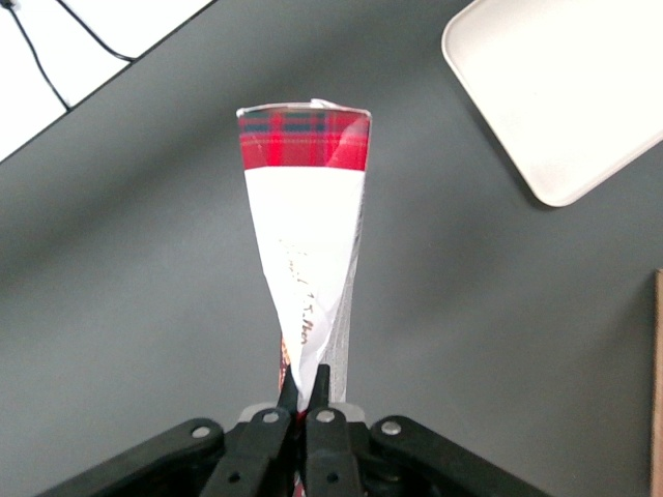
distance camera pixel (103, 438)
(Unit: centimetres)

about 57.3 centimetres

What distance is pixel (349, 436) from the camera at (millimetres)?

about 109 millimetres

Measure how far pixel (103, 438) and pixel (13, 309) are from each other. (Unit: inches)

about 8.6 inches

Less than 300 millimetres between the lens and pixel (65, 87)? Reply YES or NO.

NO

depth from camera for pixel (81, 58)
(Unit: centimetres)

about 48.0 centimetres

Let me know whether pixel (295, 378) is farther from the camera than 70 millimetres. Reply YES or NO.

YES

